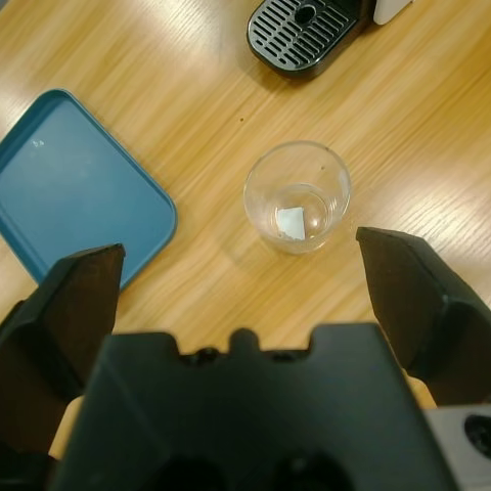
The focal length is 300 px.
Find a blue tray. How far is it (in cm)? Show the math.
Pixel: (73, 195)
Opposite edges: (16, 254), (124, 150)
Apparent size = √((124 - 16)² + (254 - 150)²) = 150 px
True size ≈ 17.3 cm
Depth = focal length × true size / apparent size = 300 × 17.3 / 150 = 34.6 cm
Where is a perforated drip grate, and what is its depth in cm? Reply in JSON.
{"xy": [302, 31], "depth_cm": 27.3}
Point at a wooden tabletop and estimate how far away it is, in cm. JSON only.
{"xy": [460, 134], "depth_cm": 26.2}
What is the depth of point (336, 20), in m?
0.266
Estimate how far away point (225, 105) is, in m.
0.311
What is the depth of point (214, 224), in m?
0.306
